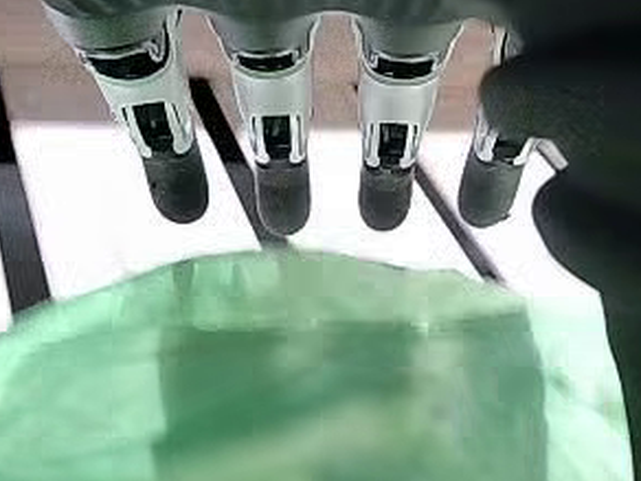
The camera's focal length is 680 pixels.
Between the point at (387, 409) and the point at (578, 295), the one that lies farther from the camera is the point at (578, 295).
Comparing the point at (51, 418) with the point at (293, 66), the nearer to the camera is the point at (293, 66).
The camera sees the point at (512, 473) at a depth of 185 mm.
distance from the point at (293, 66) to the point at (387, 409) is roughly 98 mm
